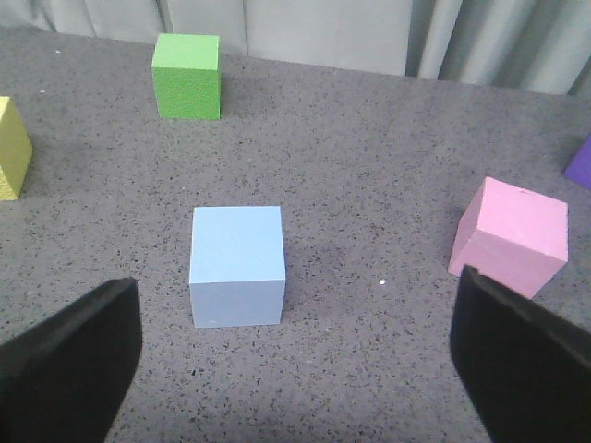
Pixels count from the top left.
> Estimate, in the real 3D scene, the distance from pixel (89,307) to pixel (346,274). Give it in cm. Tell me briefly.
That's roughly 29.3 centimeters.
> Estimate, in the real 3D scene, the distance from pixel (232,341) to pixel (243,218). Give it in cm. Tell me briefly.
That's roughly 8.6 centimeters.
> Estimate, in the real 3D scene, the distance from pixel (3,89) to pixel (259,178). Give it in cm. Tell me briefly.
That's roughly 29.2 centimeters.
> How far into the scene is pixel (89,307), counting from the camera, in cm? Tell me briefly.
The camera is 7.9 centimeters from pixel (89,307).
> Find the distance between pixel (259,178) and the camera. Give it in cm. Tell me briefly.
Close to 42.2 centimeters.
